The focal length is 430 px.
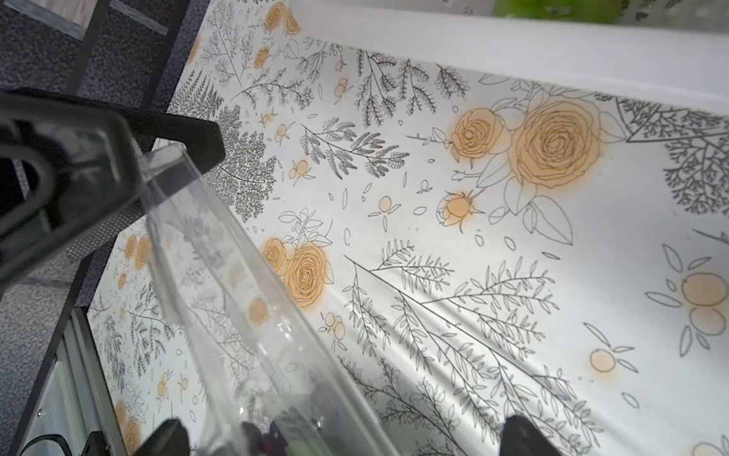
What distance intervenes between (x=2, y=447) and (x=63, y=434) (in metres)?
0.184

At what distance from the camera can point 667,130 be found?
176 millimetres

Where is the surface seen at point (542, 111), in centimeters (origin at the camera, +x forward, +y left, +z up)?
(20.9, -8.5, 5.3)

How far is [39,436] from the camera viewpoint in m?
0.577

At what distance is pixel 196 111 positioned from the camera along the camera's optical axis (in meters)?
0.461

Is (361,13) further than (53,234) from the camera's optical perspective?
Yes

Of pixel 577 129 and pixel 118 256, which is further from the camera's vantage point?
pixel 118 256

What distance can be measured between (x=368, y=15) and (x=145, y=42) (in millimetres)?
508

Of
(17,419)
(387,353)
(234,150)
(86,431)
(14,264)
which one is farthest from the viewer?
(17,419)

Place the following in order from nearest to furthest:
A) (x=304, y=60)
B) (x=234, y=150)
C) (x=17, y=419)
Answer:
(x=304, y=60) → (x=234, y=150) → (x=17, y=419)

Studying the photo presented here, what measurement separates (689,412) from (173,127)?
208 millimetres

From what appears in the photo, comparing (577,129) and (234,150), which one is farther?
(234,150)

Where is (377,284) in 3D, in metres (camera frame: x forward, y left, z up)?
(0.253, -0.007, -0.030)

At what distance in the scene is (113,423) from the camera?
1.453ft

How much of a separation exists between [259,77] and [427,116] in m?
0.203

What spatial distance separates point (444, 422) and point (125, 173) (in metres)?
0.185

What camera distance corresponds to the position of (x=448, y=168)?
0.237m

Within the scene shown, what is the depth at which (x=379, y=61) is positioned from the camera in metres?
0.287

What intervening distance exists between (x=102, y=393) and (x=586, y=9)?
55.1 centimetres

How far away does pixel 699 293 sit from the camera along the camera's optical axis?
6.34 inches

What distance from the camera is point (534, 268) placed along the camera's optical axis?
19.9 cm

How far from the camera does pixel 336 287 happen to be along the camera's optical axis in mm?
273

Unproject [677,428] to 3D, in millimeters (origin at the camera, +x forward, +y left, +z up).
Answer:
(159, -107, -63)
